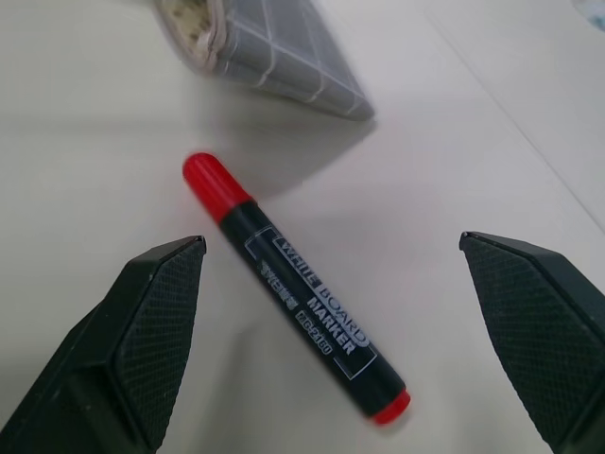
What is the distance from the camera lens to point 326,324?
0.129 meters

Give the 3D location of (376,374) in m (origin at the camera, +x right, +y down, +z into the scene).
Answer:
(0.027, 0.050, 0.125)

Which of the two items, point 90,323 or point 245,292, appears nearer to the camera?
point 90,323

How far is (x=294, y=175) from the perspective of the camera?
0.169m

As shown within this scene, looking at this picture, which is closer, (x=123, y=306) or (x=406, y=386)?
(x=123, y=306)

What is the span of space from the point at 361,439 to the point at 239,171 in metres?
0.113

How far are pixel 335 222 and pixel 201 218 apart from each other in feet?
0.183

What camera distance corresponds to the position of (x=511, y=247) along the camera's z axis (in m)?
0.080

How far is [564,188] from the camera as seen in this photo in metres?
0.244

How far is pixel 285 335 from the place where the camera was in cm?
13.8

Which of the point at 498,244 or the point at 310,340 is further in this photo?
the point at 310,340

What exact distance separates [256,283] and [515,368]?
0.302 feet

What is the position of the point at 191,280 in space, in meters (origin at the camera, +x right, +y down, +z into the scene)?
(-0.026, 0.013, 0.092)

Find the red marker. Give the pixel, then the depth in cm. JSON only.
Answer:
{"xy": [292, 316], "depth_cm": 13.2}

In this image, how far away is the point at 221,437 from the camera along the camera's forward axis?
0.111m

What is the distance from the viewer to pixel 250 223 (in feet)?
0.456

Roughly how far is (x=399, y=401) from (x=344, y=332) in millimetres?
29

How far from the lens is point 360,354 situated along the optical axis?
4.98 inches
